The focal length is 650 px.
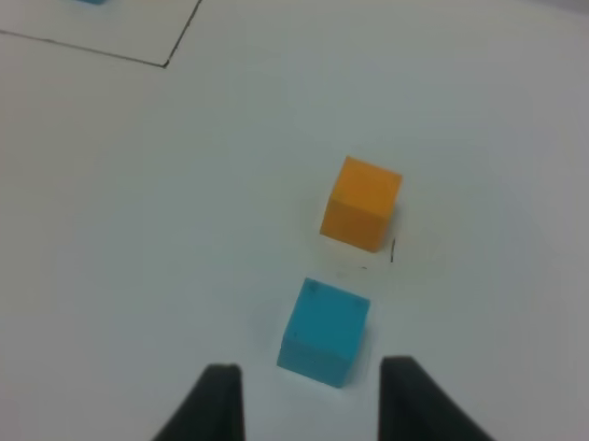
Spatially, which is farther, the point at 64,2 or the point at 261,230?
the point at 64,2

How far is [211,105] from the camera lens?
513mm

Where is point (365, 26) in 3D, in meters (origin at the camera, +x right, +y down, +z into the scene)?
(0.065, -0.178, 0.606)

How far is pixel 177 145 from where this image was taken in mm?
482

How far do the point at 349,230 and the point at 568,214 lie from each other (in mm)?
176

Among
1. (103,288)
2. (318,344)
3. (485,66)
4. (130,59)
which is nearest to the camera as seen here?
(318,344)

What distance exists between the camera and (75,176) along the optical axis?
0.45 metres

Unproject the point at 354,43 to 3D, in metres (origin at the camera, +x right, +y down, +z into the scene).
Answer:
(0.054, -0.158, 0.589)

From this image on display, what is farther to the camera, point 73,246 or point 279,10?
point 279,10

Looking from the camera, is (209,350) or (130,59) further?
(130,59)

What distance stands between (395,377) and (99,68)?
1.544 feet

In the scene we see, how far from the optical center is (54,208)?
43.0 cm

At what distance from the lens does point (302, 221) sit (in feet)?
1.49

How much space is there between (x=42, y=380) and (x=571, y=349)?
1.045ft

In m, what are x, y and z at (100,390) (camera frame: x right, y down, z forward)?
(-0.106, 0.094, 0.359)

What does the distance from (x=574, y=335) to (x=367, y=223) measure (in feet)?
0.49

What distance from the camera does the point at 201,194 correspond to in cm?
45.6

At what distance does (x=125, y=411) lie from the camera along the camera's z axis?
35.4 cm

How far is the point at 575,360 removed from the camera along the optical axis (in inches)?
16.36

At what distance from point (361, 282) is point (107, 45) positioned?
0.29 metres

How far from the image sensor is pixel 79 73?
51.3 cm

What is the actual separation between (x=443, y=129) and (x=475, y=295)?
157 mm

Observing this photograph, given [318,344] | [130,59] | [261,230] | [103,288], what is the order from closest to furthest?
[318,344], [103,288], [261,230], [130,59]
